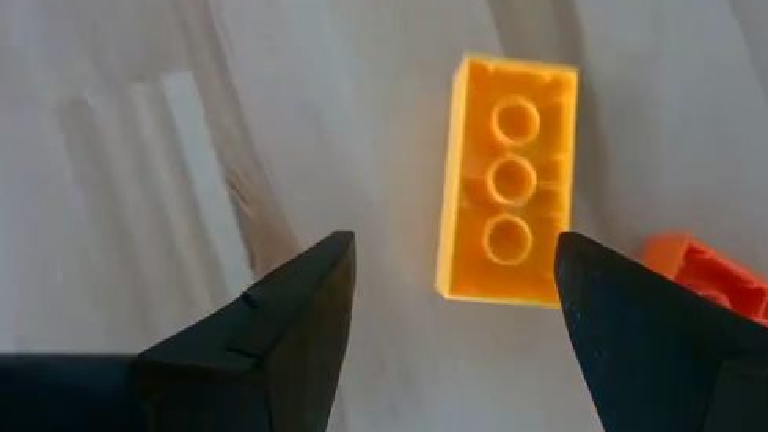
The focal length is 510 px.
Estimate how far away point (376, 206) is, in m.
0.15
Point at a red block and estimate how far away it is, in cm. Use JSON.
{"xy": [677, 256], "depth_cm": 13.8}
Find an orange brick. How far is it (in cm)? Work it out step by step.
Pixel: (506, 201)
Edge pixels: (498, 302), (519, 61)
Apparent size = √((519 − 498)² + (302 − 61)²) = 242 px
True size ≈ 6.4 cm
Distance = focal length × true size ÷ apparent size = 510 × 6.4 ÷ 242 = 13.5 cm
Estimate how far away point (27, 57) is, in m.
0.14
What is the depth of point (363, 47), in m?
0.15
